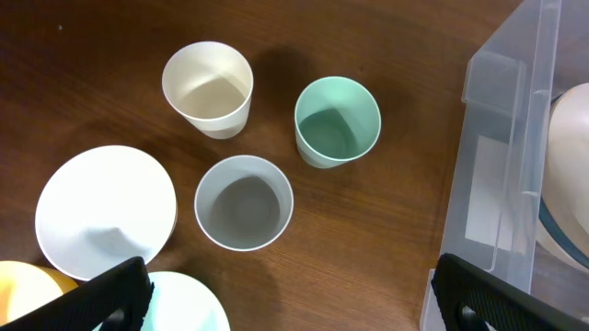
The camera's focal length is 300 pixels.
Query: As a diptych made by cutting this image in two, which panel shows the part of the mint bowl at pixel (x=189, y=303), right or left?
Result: left
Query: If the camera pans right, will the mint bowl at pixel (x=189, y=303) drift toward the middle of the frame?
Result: no
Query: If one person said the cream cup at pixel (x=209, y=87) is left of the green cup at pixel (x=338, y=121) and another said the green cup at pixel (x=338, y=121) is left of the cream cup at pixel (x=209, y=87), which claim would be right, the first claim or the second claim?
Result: the first claim
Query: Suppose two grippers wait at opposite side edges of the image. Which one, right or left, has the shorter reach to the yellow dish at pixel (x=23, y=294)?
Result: left
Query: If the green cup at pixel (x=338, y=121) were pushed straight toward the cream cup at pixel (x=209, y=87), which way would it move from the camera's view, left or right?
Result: left
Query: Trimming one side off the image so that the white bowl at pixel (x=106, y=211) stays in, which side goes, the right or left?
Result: right
